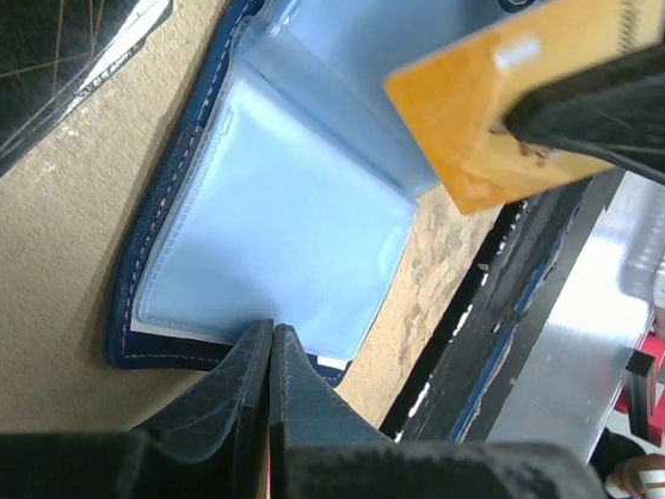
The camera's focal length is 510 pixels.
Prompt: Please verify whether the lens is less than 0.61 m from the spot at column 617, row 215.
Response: yep

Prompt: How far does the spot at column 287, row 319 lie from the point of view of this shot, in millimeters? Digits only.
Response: 154

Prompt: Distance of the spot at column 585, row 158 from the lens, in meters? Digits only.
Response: 0.15

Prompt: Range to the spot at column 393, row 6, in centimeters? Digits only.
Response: 14

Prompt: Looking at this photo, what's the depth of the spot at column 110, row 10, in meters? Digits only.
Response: 0.07

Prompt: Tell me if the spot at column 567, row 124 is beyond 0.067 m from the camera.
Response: yep

